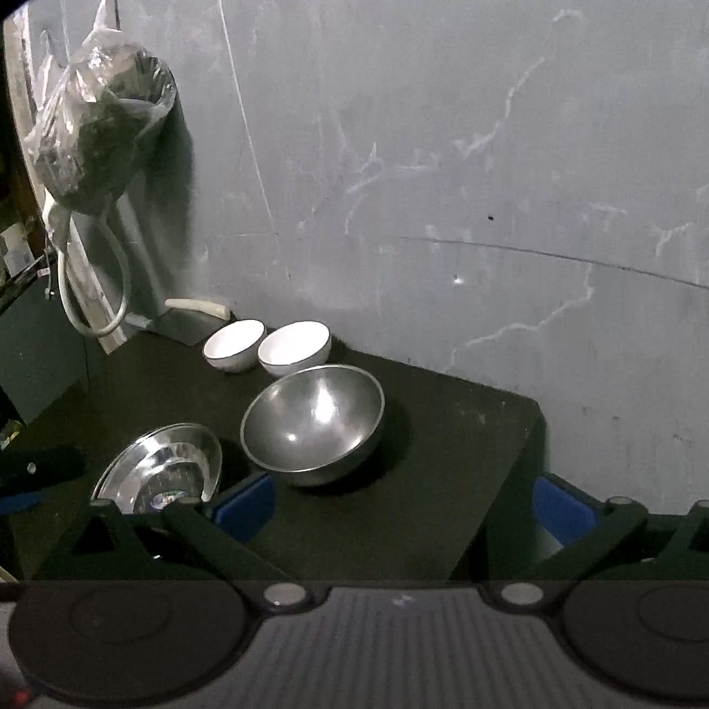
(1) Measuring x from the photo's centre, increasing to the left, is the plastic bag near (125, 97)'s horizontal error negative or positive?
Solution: positive
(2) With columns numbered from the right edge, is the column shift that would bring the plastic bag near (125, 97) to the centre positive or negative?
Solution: negative
